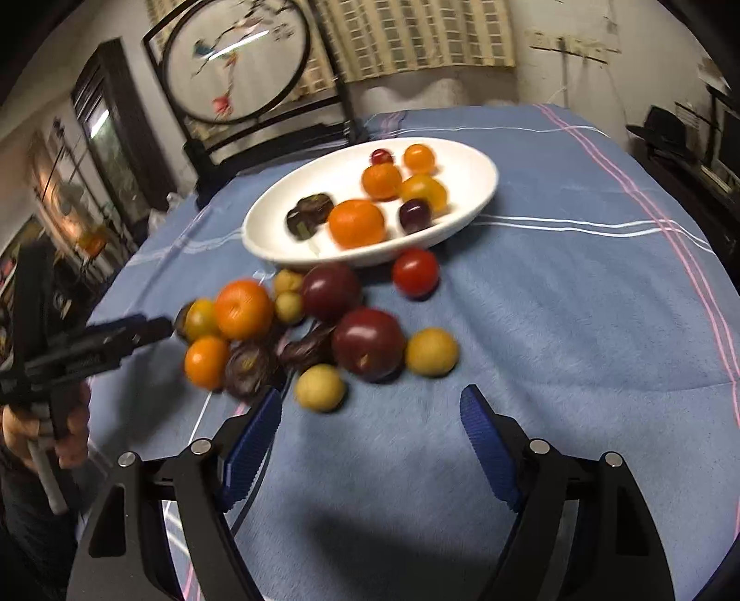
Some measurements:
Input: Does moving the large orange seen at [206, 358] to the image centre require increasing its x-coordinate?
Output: Yes.
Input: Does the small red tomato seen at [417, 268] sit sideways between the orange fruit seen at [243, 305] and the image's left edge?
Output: No.
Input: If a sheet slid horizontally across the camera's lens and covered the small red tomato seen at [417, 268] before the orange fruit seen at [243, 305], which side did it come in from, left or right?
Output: Right.
